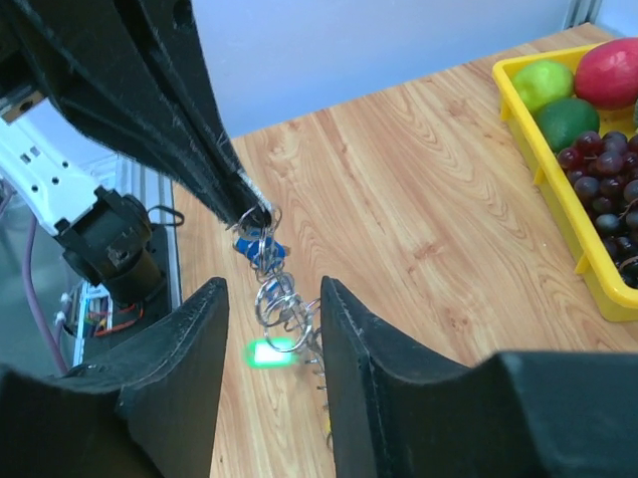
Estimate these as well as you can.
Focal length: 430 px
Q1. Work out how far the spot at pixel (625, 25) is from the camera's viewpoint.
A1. Around 70.2 centimeters

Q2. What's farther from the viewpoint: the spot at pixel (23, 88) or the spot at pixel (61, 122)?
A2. The spot at pixel (61, 122)

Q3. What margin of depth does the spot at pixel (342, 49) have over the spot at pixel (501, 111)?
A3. Around 9.4 centimeters

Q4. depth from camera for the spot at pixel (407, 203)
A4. Around 54.3 centimeters

